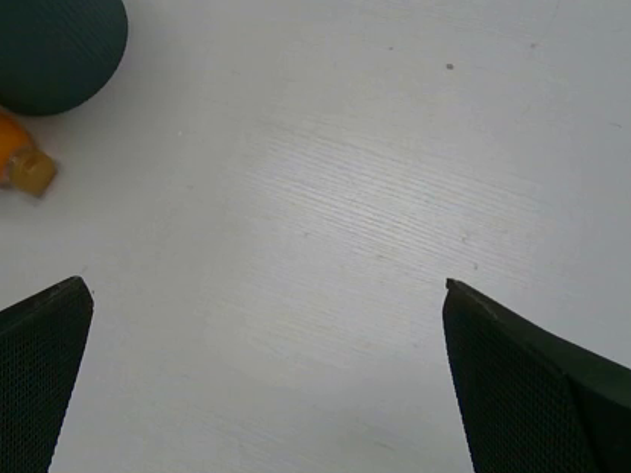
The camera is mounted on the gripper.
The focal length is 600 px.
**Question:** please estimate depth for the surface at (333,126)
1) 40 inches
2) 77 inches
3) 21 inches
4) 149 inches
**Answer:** 3) 21 inches

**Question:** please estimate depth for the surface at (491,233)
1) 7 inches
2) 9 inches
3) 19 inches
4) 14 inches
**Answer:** 3) 19 inches

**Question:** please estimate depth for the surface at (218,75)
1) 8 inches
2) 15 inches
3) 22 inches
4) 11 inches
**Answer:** 3) 22 inches

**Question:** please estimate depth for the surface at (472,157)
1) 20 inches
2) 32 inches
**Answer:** 1) 20 inches

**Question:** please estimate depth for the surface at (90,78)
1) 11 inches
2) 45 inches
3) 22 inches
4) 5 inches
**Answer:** 3) 22 inches

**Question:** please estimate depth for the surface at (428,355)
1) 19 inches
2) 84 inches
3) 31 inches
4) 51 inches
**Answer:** 1) 19 inches

